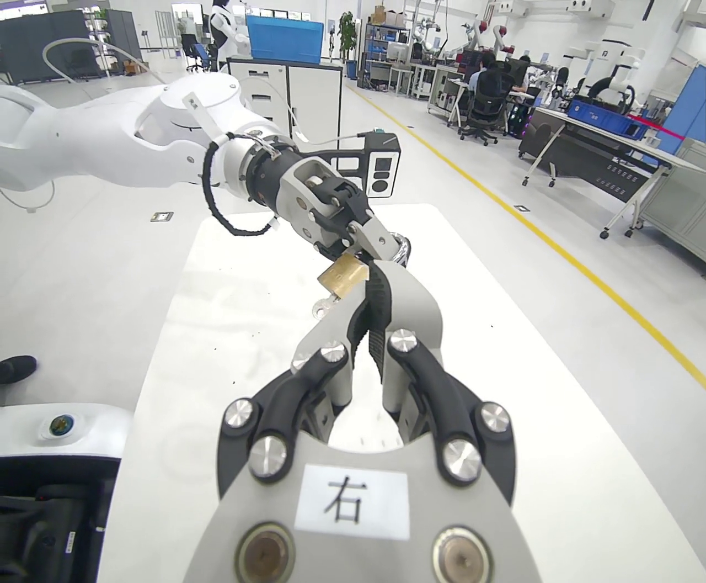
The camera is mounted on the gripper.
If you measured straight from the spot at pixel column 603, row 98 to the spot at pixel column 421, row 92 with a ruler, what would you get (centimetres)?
They're about 385 centimetres apart.

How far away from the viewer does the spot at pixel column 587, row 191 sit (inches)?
Its depth is about 108 inches.

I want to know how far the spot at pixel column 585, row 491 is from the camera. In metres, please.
I'd say 0.26 metres.

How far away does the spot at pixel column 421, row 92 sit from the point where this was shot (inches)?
About 220 inches from the camera.

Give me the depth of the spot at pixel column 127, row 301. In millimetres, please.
That's 1344 millimetres.

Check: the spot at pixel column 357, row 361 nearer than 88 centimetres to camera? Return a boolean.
True

